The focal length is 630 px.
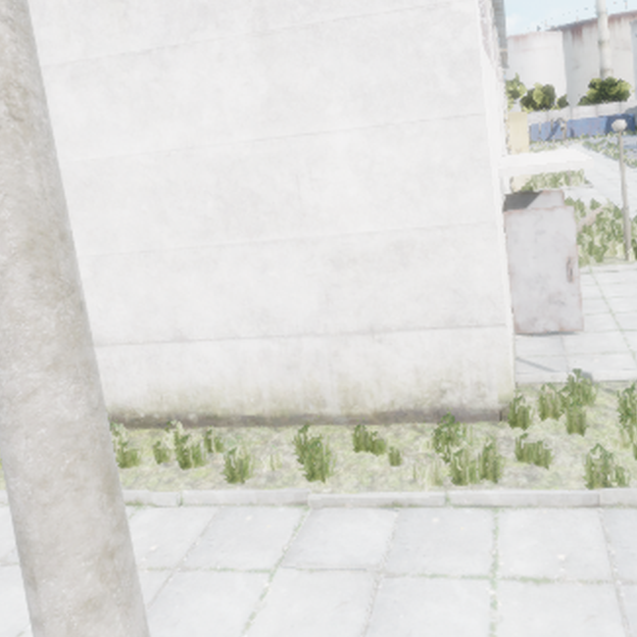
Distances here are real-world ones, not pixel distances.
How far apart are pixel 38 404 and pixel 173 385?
22.1 ft

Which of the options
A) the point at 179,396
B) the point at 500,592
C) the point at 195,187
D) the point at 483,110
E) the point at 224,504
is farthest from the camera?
the point at 179,396

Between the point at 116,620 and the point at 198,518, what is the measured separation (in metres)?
4.28

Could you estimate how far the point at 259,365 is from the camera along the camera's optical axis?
9065 millimetres

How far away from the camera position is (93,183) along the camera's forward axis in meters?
8.96

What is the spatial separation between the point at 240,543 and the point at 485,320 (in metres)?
3.72

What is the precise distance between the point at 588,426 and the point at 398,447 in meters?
2.30

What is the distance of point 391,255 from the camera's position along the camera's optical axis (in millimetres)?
8011

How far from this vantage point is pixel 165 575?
6.68 meters

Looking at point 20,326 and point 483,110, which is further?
point 483,110

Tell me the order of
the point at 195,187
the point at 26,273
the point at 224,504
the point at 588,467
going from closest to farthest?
1. the point at 26,273
2. the point at 588,467
3. the point at 224,504
4. the point at 195,187

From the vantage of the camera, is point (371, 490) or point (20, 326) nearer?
point (20, 326)

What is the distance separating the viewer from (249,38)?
301 inches

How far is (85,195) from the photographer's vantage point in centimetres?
906

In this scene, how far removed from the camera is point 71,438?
299cm

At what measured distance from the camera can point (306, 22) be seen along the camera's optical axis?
24.2 feet

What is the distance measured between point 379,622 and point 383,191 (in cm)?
458

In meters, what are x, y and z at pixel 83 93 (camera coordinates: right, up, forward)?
(-3.20, 3.12, 8.58)

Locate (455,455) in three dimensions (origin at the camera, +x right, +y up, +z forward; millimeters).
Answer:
(1502, -1418, 6982)

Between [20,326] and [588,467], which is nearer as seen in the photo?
[20,326]

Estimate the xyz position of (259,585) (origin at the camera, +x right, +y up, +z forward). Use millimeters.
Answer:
(-475, -2309, 6280)

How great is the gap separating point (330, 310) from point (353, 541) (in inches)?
117

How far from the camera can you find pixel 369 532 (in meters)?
6.62
